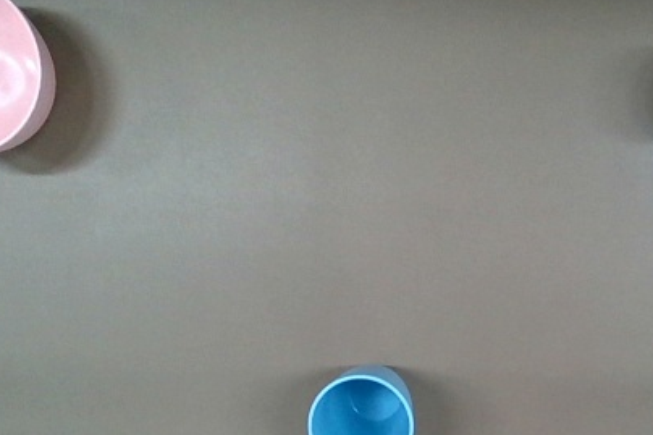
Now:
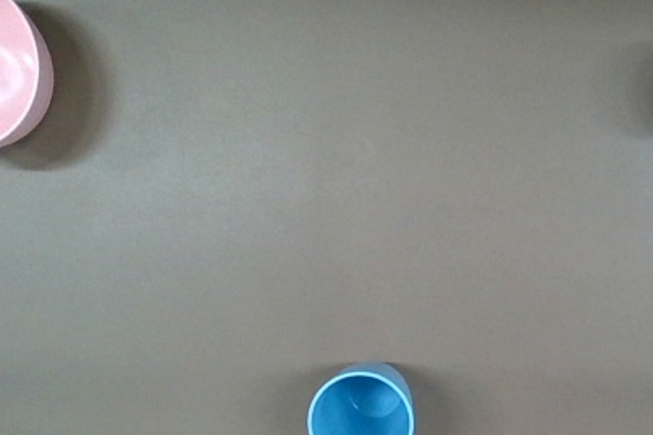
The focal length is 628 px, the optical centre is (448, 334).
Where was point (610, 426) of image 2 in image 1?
[609, 429]
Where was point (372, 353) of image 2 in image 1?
[373, 356]
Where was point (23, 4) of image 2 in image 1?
[25, 9]
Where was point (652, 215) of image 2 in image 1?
[651, 219]
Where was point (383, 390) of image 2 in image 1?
[384, 393]
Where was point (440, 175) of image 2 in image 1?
[440, 179]
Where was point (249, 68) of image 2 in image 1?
[250, 73]
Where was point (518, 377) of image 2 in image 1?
[517, 380]
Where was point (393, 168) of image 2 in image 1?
[393, 172]
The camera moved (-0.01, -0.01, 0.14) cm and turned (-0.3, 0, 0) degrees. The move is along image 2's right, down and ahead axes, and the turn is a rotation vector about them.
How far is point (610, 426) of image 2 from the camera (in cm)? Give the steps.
Same point in image 1: (609, 429)
Lens distortion: small
Without the rotation = (609, 429) rotated by (0.3, 0, 0) degrees = (609, 426)
Disparity in x = 609 - 610 = -1 px, too small to triangulate
Depth by eye ~ 57.0 cm
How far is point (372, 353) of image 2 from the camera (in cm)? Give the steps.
Same point in image 1: (373, 356)
Lens distortion: small
Without the rotation = (373, 356) rotated by (0.3, 0, 0) degrees = (373, 353)
Disparity in x = 373 - 372 = 1 px, too small to triangulate
Depth by eye ~ 56.0 cm
